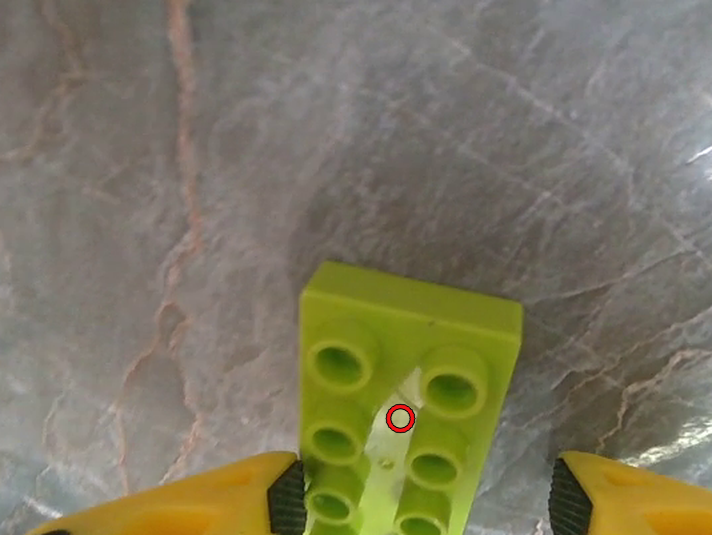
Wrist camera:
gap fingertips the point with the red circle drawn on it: 0.018 m.
